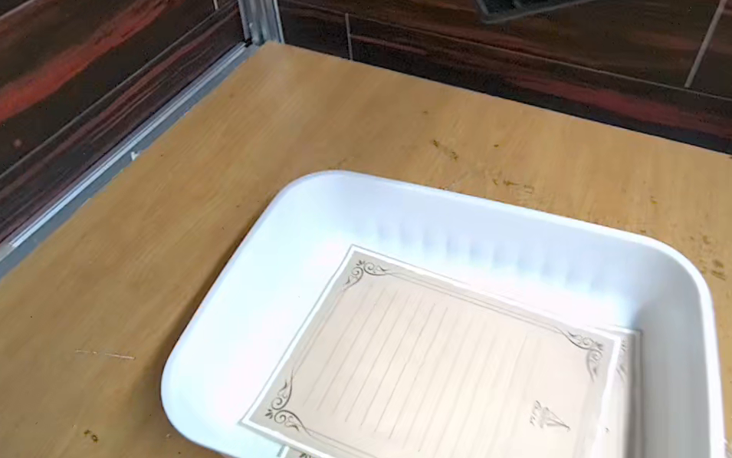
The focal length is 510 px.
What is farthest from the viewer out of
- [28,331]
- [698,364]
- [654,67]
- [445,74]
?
[445,74]

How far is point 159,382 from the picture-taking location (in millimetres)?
412

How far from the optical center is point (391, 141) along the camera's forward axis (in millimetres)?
605

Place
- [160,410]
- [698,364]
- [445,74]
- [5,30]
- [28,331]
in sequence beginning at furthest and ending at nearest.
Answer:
[445,74] > [5,30] > [28,331] > [160,410] > [698,364]

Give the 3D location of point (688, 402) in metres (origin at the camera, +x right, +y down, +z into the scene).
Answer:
(0.217, 0.109, 0.316)

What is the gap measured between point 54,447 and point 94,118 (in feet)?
1.108

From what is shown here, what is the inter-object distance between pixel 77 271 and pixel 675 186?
598mm

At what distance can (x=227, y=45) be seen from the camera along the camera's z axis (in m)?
0.752

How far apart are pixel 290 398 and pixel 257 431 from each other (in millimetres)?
32

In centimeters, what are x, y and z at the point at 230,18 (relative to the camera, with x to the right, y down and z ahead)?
(-17.5, -25.7, 74.2)

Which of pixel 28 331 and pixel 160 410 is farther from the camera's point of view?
pixel 28 331

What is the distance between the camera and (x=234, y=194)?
0.556 meters

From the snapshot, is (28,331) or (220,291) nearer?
(220,291)

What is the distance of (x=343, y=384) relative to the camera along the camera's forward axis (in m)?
0.394

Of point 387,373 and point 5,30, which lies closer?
point 387,373

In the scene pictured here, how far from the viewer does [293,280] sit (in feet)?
1.474

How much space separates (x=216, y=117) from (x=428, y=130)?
253 millimetres

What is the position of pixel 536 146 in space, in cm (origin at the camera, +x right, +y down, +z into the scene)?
(19.8, -8.6, 58.6)

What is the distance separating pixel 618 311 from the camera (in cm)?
41.0

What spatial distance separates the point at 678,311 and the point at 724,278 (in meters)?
0.125

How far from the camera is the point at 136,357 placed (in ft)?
1.406

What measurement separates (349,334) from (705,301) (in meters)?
0.270

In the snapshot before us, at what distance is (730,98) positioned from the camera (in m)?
0.565
